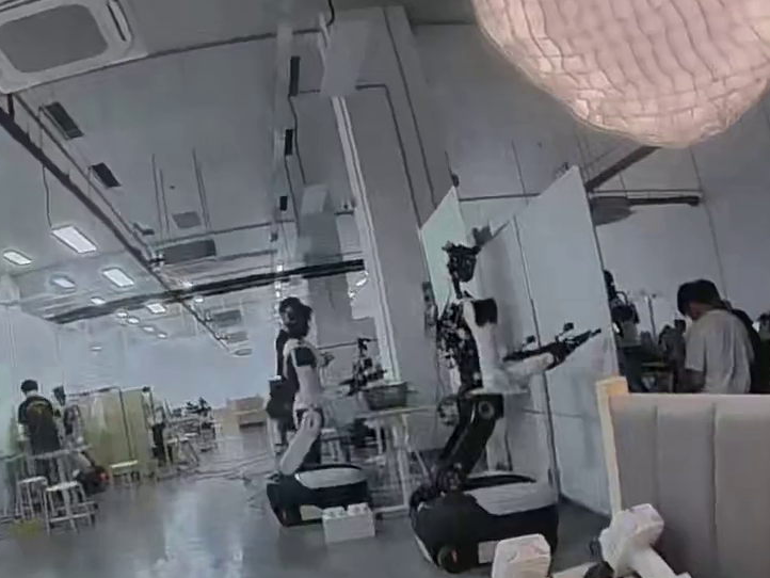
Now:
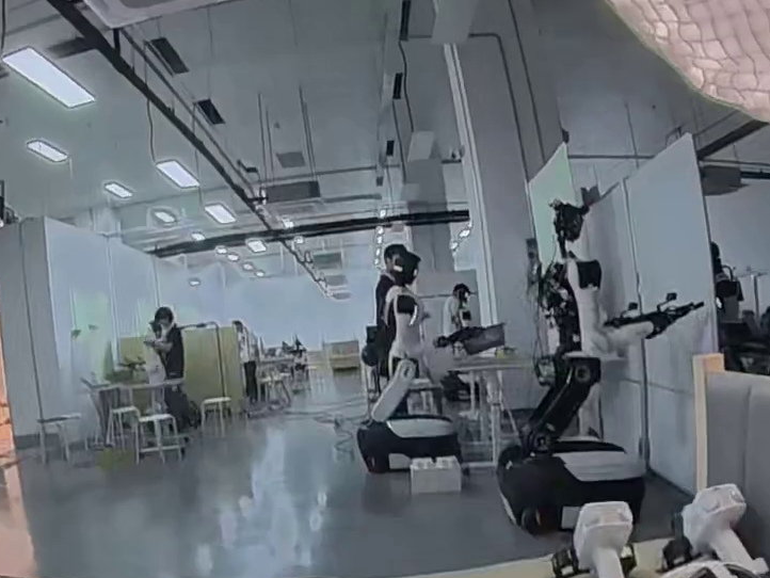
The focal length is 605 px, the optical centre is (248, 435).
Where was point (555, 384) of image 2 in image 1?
[459, 423]
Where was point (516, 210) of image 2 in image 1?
[410, 256]
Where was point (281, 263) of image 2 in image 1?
[181, 324]
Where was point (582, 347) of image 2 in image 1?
[484, 384]
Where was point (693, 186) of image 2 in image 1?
[584, 217]
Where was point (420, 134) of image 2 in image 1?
[312, 188]
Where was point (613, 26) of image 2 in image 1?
[498, 65]
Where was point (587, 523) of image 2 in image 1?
[504, 559]
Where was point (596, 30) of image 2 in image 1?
[481, 73]
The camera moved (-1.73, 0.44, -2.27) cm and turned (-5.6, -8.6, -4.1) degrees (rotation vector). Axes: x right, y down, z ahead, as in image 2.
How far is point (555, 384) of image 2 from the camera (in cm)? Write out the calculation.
Same point in image 1: (459, 423)
Lens distortion: too large to triangulate
Depth by eye ≈ 265.2 cm
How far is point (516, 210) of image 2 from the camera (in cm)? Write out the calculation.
Same point in image 1: (410, 256)
Lens distortion: too large to triangulate
Depth by eye ≈ 558.1 cm
